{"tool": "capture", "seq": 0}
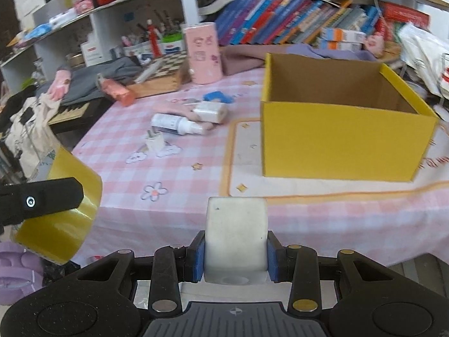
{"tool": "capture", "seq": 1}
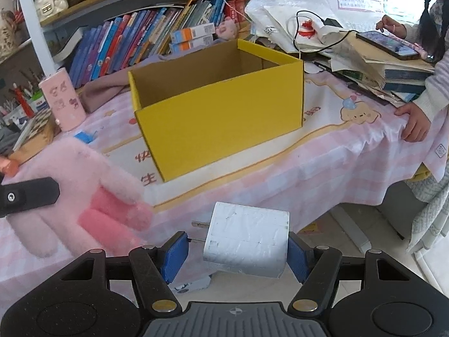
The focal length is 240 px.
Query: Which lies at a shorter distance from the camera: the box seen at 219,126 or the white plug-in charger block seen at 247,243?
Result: The white plug-in charger block
